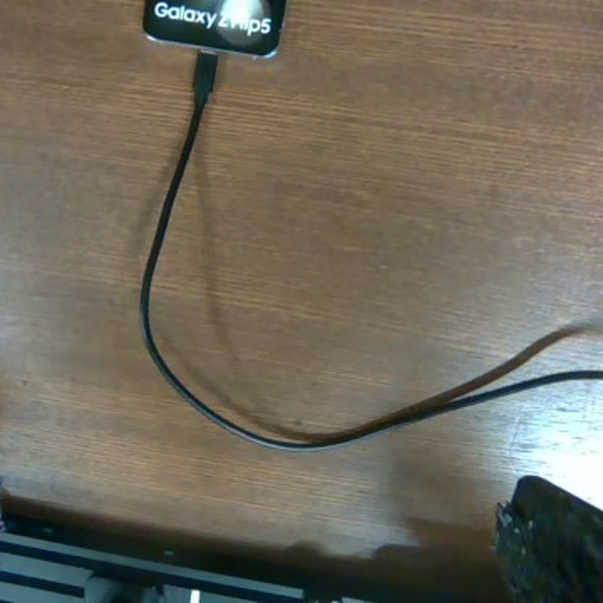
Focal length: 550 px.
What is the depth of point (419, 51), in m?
0.269
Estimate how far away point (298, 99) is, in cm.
27.9
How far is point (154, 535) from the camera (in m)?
0.330
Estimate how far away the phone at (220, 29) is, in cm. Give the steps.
True size ≈ 7.0 cm
Opposite edges: (144, 29), (282, 29)
Size in pixels = 282 − 144 = 138 px
Depth = focal length × true size ÷ size in pixels = 550 × 7.0 ÷ 138 = 27.9 cm
